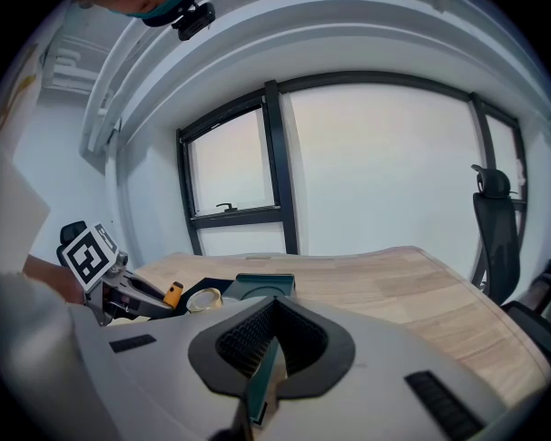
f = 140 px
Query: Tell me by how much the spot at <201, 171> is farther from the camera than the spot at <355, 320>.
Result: 954 mm
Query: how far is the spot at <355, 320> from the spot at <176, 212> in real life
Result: 1239 mm
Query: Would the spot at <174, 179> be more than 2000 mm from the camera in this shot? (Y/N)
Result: N
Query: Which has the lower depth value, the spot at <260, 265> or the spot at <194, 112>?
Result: the spot at <260, 265>
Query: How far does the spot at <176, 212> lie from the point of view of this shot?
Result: 969 mm
